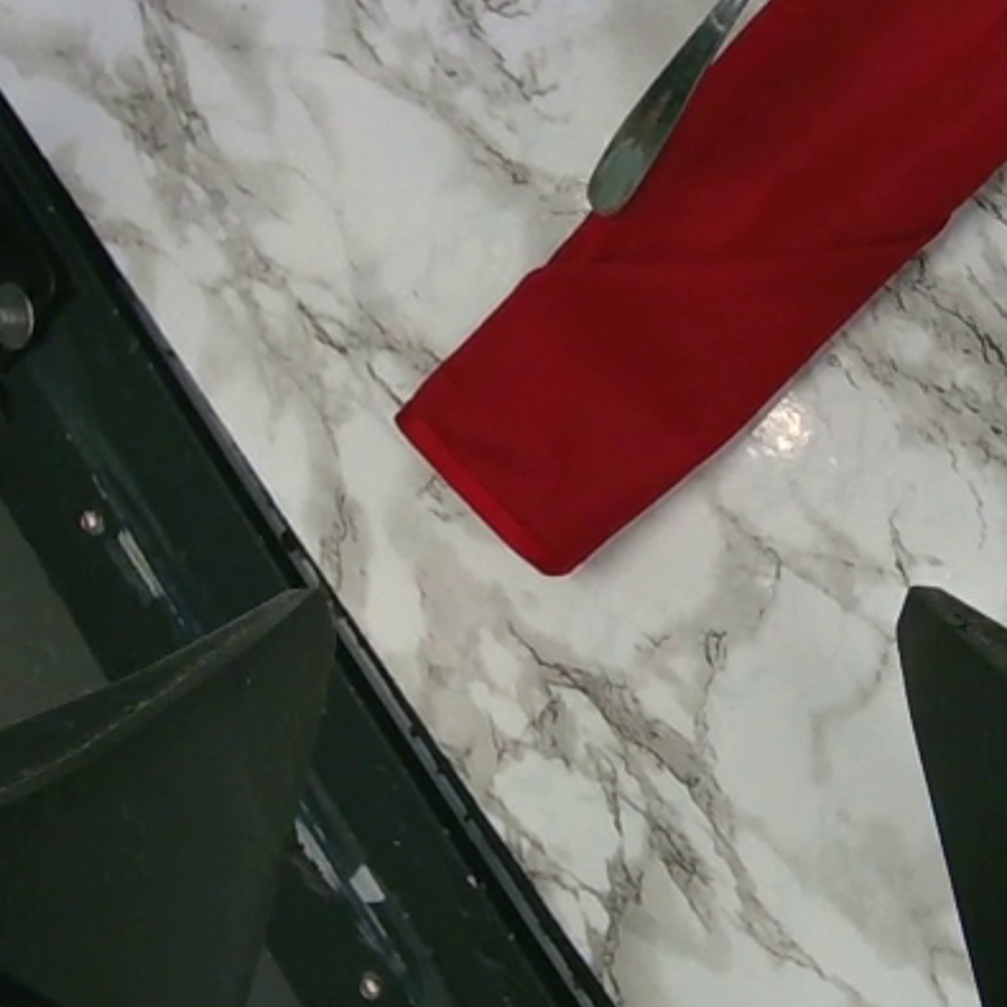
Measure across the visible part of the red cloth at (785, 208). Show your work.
Physical size ≈ 7.6 cm
Opposite edges: (689, 113), (870, 292)
Size in the image = √((870 - 689)² + (292 - 113)²) = 255 px
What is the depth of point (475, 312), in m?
0.355
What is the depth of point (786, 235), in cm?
28.8
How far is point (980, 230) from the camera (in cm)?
28.0
